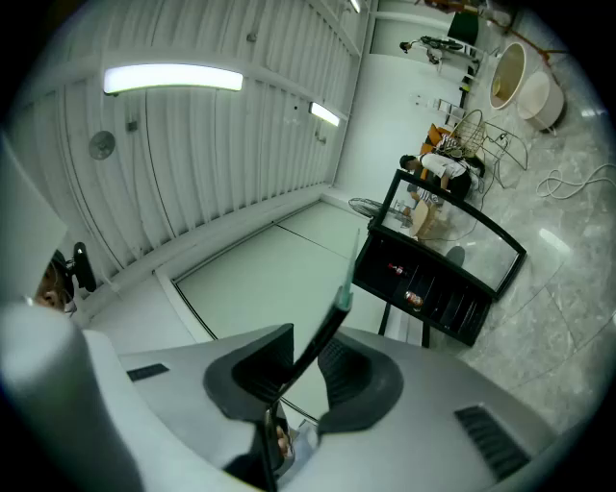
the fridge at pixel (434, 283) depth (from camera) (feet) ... 2.3
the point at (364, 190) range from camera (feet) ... 11.1
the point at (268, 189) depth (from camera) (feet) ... 7.5
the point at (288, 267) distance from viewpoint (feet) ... 5.5
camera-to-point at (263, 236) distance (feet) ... 6.7
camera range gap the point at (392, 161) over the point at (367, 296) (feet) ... 4.2
